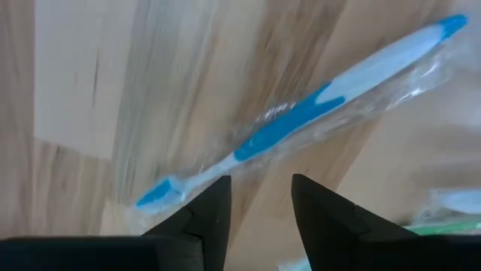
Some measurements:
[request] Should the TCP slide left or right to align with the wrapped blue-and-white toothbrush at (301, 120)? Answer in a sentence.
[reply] Aligning the TCP with the wrapped blue-and-white toothbrush at (301, 120) requires a shift to the right.
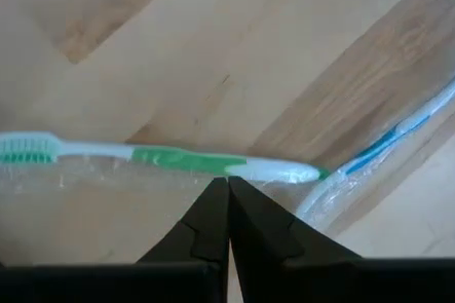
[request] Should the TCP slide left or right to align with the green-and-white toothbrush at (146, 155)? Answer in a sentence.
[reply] Aligning the TCP with the green-and-white toothbrush at (146, 155) requires a shift to the left.
